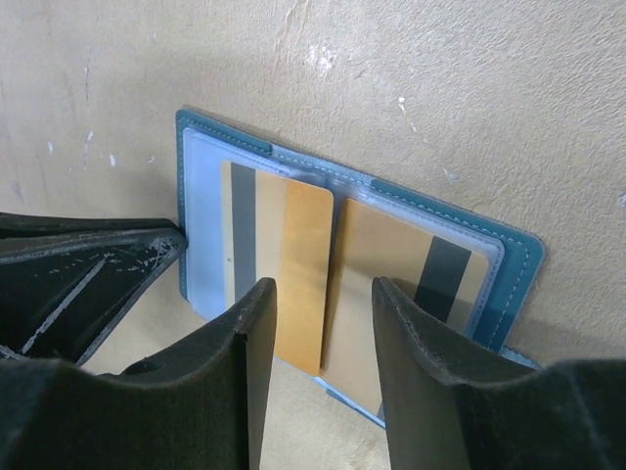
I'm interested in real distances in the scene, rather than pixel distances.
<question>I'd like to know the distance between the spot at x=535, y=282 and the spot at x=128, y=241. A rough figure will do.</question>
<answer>Approximately 16 cm.</answer>
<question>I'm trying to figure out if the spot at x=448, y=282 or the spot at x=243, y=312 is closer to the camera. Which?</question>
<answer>The spot at x=243, y=312.</answer>
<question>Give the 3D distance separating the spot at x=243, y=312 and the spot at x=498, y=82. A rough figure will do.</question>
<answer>Approximately 9 cm.</answer>
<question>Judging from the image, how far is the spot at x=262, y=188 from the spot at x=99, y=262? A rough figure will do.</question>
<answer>Approximately 8 cm.</answer>
